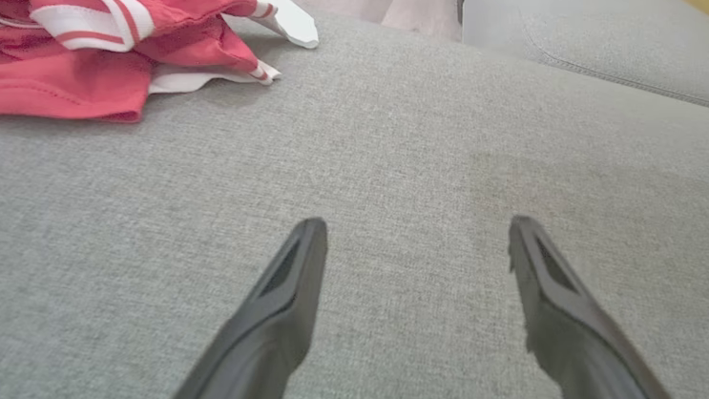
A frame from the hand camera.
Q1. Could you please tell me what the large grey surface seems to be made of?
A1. It seems to be covered in a woven fabric.

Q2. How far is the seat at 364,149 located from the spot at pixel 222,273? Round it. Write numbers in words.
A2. Ten centimetres

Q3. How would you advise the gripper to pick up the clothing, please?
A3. Pinch a fold and lift gently.

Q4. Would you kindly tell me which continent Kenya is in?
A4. Africa

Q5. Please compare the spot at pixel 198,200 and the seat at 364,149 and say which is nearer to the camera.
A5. The spot at pixel 198,200

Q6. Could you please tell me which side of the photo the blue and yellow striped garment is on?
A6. The garment with stripes is actually red and white, and it is at the upper left.

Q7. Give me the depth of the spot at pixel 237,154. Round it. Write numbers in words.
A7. Twenty-two centimetres

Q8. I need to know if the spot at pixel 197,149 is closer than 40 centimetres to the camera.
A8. Yes

